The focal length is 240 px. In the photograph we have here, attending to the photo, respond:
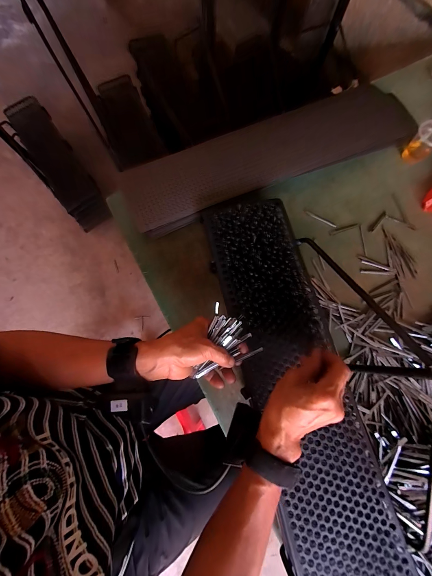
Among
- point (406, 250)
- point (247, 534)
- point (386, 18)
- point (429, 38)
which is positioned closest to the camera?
point (247, 534)

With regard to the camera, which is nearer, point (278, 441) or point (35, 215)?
point (278, 441)

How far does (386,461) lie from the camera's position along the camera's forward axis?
36.6 cm

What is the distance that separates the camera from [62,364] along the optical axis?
282 millimetres

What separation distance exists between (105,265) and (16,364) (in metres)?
0.88

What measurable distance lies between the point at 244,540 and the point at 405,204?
25.41 inches

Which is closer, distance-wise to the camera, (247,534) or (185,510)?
(247,534)

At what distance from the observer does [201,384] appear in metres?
0.41

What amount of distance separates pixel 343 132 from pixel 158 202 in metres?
0.44

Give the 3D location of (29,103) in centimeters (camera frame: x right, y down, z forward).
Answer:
(-78.0, -77.4, 100.3)

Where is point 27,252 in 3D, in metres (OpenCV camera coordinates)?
(-0.839, -0.157, 1.066)

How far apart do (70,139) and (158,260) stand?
109.9 centimetres

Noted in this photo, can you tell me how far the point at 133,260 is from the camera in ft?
3.49

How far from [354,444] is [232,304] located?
0.32 m

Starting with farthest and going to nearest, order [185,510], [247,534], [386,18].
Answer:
[386,18]
[185,510]
[247,534]

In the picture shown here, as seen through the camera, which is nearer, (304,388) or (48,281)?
(304,388)

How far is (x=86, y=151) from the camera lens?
111.5cm

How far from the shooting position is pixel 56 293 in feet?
3.38

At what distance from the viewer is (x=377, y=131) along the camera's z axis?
0.53m

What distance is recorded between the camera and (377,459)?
37.5 centimetres

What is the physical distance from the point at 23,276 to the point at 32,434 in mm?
1037

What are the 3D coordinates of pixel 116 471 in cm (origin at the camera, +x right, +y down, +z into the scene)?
(-13.7, 25.2, 32.9)

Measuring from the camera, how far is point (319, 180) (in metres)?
0.52
